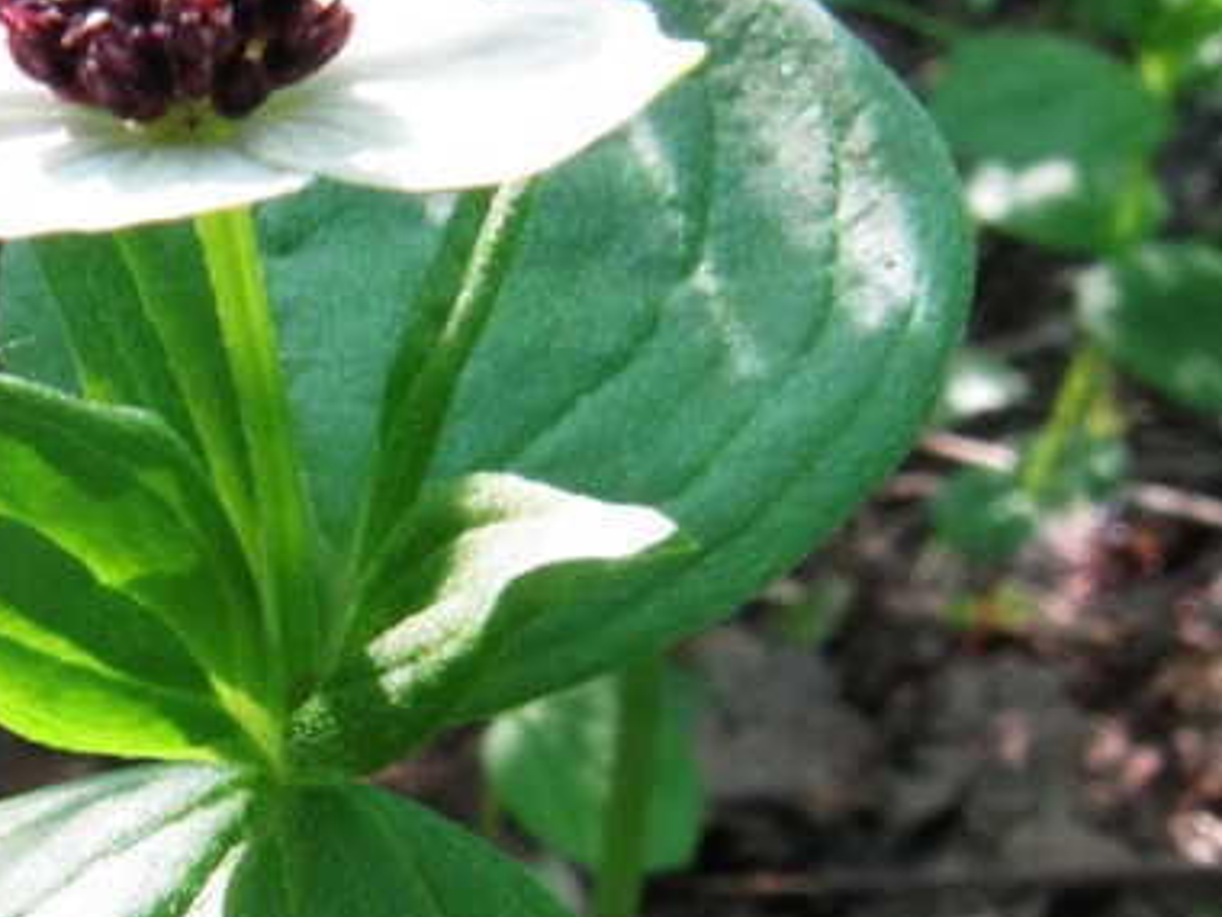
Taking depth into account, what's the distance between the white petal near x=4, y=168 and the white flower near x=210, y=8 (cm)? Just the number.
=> 0.7
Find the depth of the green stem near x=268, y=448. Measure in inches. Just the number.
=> 3.8
